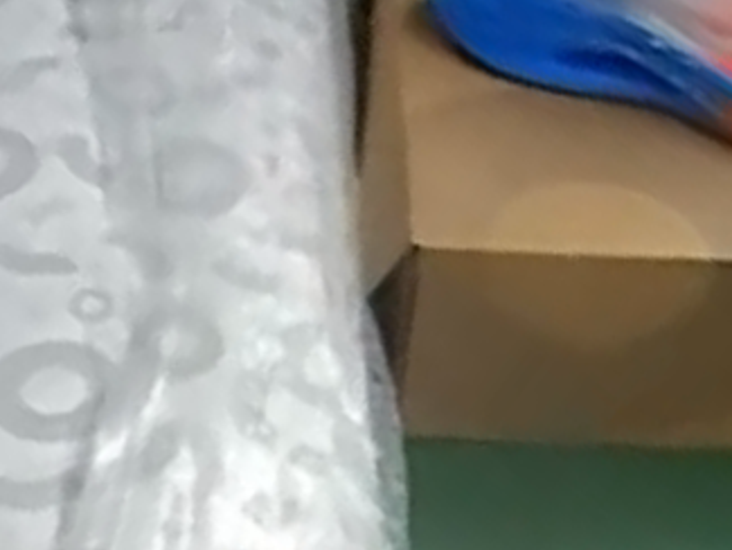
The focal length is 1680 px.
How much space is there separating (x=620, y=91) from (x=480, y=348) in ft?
0.413

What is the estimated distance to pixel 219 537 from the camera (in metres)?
0.570

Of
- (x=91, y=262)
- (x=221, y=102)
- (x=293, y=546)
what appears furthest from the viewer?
(x=221, y=102)

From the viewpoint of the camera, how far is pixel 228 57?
29.19 inches

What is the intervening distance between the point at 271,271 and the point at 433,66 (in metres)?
0.121

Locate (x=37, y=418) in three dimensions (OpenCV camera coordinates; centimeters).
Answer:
(-11.6, 5.0, 59.7)

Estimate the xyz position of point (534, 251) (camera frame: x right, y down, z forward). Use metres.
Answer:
(0.065, -0.009, 0.647)

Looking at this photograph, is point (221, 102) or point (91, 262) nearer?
point (91, 262)

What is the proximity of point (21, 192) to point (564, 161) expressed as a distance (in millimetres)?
219

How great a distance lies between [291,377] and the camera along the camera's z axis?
2.075 feet

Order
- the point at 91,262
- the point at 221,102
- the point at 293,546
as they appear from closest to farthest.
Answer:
the point at 293,546 < the point at 91,262 < the point at 221,102

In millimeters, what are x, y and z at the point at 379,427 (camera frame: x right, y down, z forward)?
(5, 56, 629)

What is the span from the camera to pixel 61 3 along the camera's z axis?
0.777m

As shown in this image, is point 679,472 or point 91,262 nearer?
point 91,262

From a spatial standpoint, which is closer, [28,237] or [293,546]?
[293,546]

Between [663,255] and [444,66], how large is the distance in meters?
0.132

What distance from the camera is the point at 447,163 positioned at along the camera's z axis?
26.43 inches

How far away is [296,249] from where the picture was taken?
2.217ft

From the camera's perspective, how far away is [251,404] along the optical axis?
61.2 centimetres

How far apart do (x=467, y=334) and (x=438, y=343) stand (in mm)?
12

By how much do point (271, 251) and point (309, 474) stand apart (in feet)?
0.352

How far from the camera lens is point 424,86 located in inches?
27.84

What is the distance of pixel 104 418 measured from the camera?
587mm
